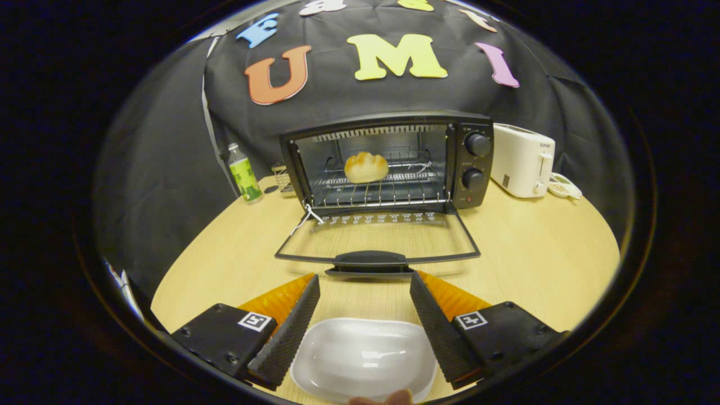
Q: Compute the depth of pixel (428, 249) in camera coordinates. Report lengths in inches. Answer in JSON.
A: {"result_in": 9.7}
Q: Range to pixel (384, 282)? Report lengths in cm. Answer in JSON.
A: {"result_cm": 21.3}
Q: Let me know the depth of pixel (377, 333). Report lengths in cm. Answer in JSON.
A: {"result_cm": 14.6}
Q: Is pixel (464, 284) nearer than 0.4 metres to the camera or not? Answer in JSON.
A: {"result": true}
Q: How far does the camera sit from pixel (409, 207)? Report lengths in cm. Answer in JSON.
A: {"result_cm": 30.5}
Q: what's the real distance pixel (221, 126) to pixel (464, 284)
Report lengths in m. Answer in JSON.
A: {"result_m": 1.050}
